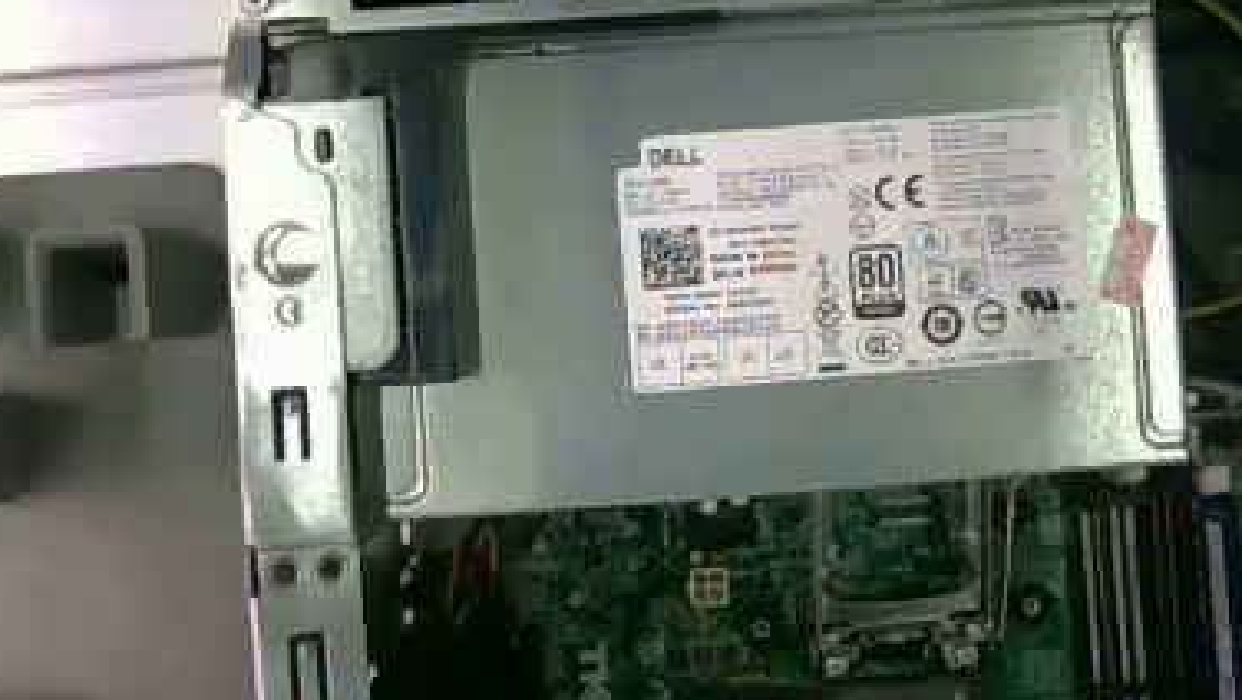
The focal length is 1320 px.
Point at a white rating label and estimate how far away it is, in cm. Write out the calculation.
Location: (807, 252)
Edges: (626, 267), (1077, 230)
Apparent size = √((1077 − 626)² + (267 − 230)²) = 453 px
True size ≈ 7.6 cm
Distance = focal length × true size ÷ apparent size = 1320 × 7.6 ÷ 453 = 22.1 cm
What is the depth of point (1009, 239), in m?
0.22
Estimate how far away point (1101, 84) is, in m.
0.22
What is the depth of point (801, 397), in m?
0.22
